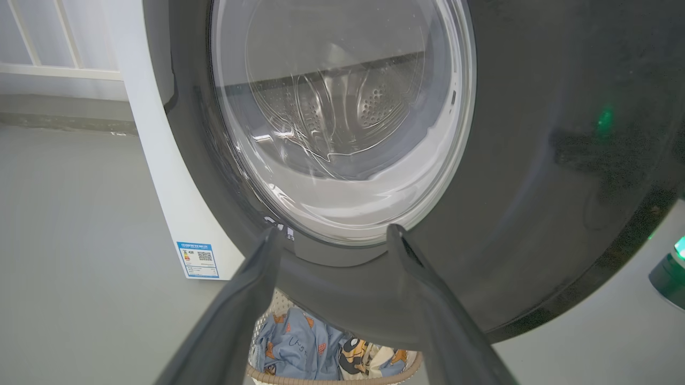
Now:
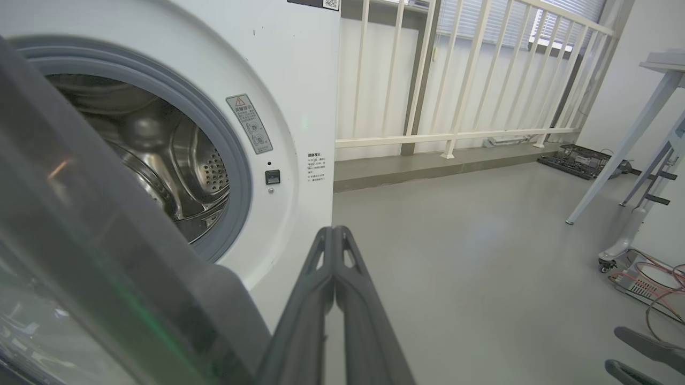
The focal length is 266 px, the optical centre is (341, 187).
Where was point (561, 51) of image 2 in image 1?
out of view
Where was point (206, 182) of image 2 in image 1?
[361, 116]
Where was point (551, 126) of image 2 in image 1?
out of view
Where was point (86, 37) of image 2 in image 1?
out of view
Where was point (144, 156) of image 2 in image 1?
[324, 78]
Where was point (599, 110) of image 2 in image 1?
out of view
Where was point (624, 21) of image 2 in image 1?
out of view
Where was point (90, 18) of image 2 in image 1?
out of view
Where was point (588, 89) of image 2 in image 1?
out of view
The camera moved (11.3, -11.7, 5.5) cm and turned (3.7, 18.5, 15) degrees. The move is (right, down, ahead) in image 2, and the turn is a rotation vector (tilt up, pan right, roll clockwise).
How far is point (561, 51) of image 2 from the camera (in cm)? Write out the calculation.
Match in image 1: out of view, so can't triangulate
Depth by eye ≈ 157.0 cm
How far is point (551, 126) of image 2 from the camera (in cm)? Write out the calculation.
Match in image 1: out of view, so can't triangulate
Depth by eye ≈ 193.8 cm
